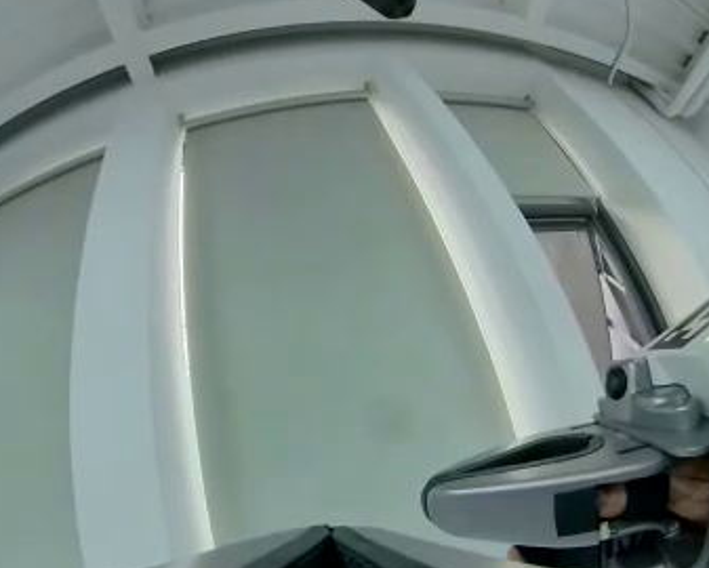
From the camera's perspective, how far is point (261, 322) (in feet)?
2.43

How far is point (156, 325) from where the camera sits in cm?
59.5

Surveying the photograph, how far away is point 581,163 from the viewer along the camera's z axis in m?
1.25

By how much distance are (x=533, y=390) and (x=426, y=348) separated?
26.5 cm

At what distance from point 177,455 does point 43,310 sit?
0.66 meters

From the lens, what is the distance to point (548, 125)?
1.38m

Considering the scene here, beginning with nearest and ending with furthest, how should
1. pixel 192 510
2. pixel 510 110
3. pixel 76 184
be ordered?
1. pixel 192 510
2. pixel 76 184
3. pixel 510 110

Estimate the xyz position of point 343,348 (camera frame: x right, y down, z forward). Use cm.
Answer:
(-2.4, 14.7, 72.6)

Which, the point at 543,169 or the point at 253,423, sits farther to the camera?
the point at 543,169

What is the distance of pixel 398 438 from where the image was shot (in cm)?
62.9

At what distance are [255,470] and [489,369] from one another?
0.60 m

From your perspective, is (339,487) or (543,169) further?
(543,169)

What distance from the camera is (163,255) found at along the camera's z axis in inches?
28.53

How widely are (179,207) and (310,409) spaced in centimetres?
72.1

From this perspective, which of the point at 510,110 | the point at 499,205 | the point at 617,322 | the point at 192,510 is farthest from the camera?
the point at 510,110

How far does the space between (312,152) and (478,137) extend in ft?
2.15

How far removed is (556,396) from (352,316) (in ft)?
1.60

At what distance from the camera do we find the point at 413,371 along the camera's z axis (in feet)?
2.34

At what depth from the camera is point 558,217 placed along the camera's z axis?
1.19 metres

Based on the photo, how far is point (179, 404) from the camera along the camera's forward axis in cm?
57.5

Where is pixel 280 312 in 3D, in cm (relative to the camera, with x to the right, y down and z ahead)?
(-17.8, 6.5, 76.0)

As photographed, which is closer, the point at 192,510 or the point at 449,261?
the point at 192,510

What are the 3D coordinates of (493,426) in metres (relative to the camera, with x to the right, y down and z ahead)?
(0.334, 0.315, 0.664)
